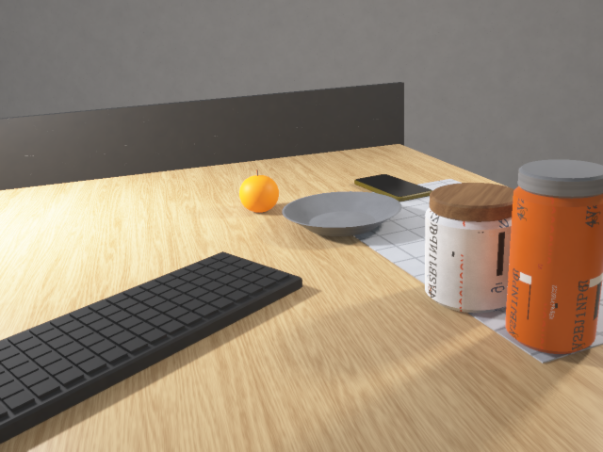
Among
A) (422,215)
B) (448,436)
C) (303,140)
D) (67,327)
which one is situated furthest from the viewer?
(303,140)

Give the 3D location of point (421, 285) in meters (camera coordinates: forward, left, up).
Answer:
(0.582, -0.125, -0.062)

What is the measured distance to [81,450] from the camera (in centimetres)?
37.7

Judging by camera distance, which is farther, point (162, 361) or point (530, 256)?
point (162, 361)

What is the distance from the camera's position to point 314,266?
647 mm

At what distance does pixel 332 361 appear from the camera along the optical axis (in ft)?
1.510

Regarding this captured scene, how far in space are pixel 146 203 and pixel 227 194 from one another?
0.448 feet

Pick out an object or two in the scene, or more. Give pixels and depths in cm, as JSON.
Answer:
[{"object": "keyboard", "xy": [127, 335], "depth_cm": 48.7}, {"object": "phone", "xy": [393, 187], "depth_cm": 90.8}, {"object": "jar", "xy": [468, 246], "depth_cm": 49.3}, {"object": "plate", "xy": [342, 212], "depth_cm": 81.6}]

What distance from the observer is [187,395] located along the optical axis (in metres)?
0.429

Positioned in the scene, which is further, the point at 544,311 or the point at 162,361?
the point at 162,361

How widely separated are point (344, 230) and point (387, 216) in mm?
82

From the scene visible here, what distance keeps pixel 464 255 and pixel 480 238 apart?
0.81 inches

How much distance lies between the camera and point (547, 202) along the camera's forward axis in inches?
16.10

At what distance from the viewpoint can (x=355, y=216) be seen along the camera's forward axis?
79.6cm

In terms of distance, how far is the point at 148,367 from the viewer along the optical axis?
0.468 m

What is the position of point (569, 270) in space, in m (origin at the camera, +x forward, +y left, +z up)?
(0.417, -0.199, -0.033)

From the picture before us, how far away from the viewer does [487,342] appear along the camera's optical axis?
0.472m

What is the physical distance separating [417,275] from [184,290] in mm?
247
